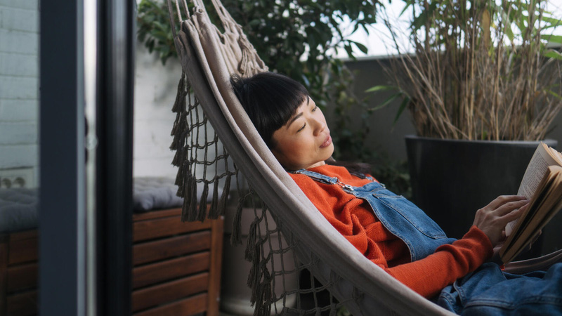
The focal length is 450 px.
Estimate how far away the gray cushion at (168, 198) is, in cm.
155.8
